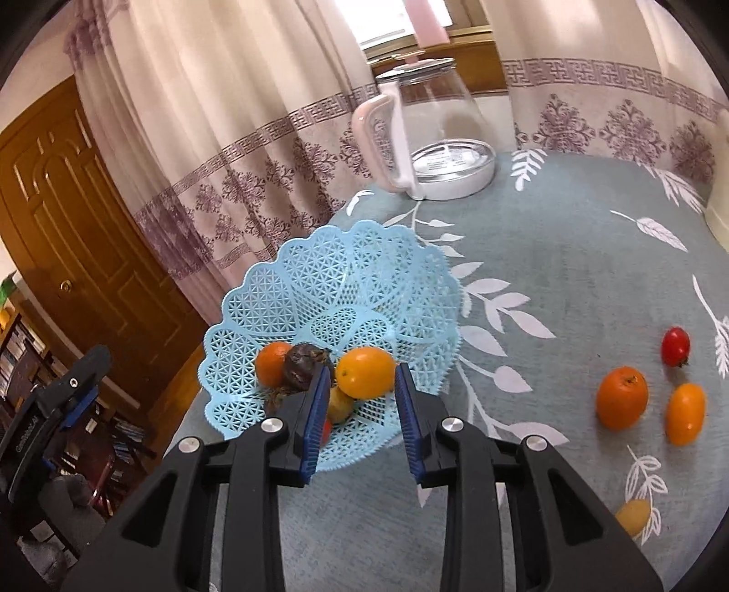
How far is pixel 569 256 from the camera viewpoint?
0.695 feet

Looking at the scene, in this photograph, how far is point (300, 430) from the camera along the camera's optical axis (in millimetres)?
77

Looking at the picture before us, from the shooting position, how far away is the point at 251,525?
40mm

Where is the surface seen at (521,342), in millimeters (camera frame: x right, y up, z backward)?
(119, -31, -184)

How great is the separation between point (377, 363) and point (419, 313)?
60 millimetres

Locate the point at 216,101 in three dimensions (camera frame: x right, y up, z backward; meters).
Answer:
(-0.384, 0.523, -0.527)

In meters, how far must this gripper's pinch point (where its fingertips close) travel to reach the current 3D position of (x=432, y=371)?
0.049

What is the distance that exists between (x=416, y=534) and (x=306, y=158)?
0.775 meters

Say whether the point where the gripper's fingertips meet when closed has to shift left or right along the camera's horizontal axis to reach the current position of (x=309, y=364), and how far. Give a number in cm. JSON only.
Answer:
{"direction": "left", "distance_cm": 3.9}

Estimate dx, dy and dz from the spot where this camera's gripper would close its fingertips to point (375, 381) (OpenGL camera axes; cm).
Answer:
(0.7, -1.6, -4.7)

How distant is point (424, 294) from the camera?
214 mm

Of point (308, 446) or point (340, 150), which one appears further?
point (340, 150)

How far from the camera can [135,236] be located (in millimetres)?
1215

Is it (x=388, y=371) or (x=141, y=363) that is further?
(x=141, y=363)

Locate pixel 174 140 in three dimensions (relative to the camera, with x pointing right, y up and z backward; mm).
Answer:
(-730, 622, -774)

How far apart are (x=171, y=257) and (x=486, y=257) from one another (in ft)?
4.845

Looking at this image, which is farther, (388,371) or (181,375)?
(181,375)

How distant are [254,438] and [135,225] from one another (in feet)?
5.856

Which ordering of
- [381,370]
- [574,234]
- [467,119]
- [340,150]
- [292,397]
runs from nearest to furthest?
[292,397]
[381,370]
[574,234]
[467,119]
[340,150]

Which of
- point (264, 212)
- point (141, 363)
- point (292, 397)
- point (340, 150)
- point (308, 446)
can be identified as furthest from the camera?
point (141, 363)

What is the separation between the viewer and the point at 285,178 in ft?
2.128

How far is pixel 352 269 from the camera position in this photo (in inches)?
10.61

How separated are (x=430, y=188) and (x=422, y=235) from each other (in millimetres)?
94

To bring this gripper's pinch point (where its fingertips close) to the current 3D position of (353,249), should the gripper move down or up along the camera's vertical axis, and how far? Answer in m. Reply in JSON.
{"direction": "up", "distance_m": 0.085}

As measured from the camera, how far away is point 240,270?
119.2cm

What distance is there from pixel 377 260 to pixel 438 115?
9.18 inches

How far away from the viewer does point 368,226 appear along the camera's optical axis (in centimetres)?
24.9
